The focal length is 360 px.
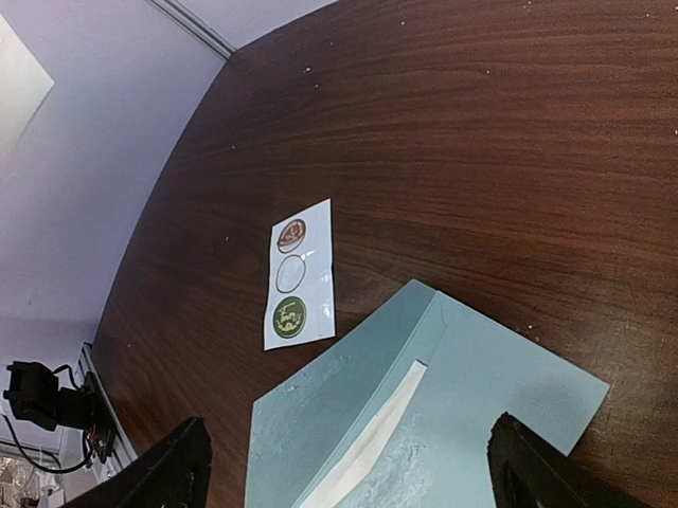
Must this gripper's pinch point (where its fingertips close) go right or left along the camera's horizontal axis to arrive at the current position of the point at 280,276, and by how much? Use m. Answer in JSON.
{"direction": "left", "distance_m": 0.054}

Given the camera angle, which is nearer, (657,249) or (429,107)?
(657,249)

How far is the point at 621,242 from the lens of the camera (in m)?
0.15

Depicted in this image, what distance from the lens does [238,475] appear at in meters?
0.24

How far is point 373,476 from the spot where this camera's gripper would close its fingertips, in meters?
0.11

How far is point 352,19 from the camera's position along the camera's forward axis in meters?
0.41

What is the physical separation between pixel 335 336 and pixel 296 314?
41 mm

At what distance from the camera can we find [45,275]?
515 mm

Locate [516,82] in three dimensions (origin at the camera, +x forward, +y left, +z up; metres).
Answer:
(0.224, -0.127, 0.125)

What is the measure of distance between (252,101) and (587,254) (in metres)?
0.47

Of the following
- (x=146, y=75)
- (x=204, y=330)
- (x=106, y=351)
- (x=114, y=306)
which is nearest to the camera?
(x=204, y=330)

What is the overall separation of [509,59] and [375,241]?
18.1 cm

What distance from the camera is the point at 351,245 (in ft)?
0.85

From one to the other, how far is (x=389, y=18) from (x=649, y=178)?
0.34m

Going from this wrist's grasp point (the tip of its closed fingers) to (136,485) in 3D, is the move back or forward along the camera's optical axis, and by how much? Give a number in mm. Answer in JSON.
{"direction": "back", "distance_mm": 37}

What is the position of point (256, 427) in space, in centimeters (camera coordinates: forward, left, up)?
(18.9, 5.1, -10.3)

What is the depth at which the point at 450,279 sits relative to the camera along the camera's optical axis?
203 millimetres

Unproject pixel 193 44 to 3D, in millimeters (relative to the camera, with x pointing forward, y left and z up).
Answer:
(678, 344, 471)

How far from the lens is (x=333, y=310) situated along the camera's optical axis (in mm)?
247

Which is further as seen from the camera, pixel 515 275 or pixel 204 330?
pixel 204 330

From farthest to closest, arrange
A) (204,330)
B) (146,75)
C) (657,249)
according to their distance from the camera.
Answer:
(146,75)
(204,330)
(657,249)

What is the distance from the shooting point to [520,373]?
0.515 feet

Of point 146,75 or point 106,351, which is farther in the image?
point 146,75

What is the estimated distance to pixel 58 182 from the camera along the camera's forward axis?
1.711 ft

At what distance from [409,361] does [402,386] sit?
0.01 m

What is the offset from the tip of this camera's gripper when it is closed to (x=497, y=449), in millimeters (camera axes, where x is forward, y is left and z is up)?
(-6, -42, -2)

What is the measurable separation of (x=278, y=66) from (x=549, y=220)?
1.490 feet
